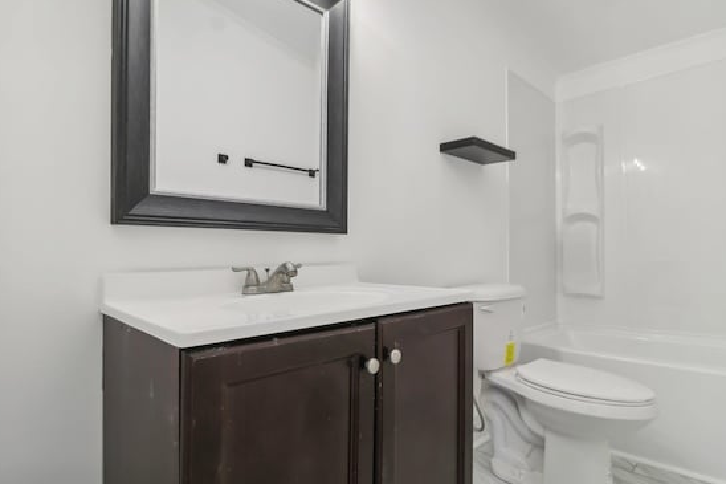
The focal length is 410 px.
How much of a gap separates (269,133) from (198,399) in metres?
0.89

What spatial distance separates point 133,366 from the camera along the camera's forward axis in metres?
0.79

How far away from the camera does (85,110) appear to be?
953 millimetres

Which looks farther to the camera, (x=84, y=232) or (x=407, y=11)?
(x=407, y=11)

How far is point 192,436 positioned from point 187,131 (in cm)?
79

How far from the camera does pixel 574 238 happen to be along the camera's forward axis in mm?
2883

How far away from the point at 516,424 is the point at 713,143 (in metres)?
2.04

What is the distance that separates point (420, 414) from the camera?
39.6 inches

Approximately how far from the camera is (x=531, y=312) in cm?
260

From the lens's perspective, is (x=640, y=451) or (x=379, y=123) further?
(x=640, y=451)

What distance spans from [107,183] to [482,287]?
1.47 metres

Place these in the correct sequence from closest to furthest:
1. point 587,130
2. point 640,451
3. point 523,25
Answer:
point 640,451, point 523,25, point 587,130

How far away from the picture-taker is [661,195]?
2.58 m

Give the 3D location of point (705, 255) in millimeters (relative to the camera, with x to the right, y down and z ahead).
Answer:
(2006, 80, 2412)

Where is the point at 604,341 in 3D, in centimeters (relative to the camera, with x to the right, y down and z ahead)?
(158, 65, 267)

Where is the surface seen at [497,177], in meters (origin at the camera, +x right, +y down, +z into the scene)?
(0.75, -0.36, 2.32)

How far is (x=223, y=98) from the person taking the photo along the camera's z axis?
3.90 ft

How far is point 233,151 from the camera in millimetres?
1207

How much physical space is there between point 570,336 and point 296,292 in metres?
2.29

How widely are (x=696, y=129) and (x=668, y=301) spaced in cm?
105

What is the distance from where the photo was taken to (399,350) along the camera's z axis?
0.95 metres

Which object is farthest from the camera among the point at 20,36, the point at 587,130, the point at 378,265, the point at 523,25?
the point at 587,130

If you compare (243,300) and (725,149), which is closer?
(243,300)
